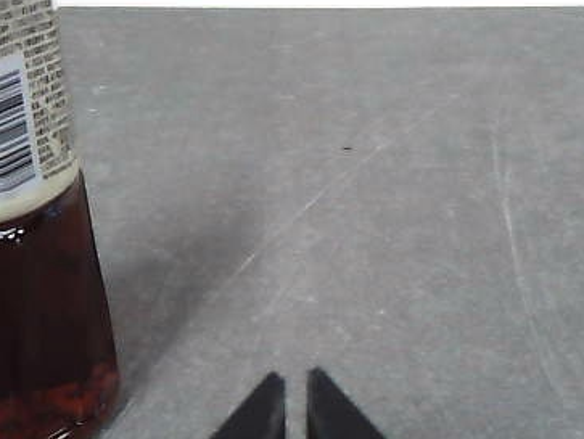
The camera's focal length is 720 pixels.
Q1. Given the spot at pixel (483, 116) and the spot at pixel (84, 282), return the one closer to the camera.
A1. the spot at pixel (84, 282)

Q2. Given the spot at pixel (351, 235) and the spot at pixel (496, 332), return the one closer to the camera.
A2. the spot at pixel (496, 332)

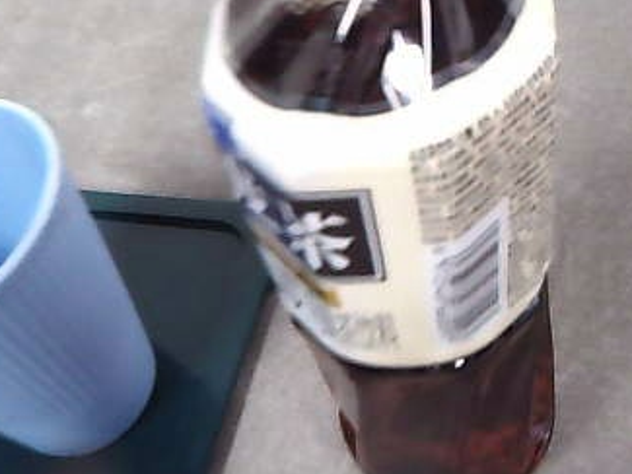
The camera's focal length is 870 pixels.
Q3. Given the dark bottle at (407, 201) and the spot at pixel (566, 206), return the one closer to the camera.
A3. the dark bottle at (407, 201)

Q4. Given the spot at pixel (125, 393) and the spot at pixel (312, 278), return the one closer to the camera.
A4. the spot at pixel (312, 278)

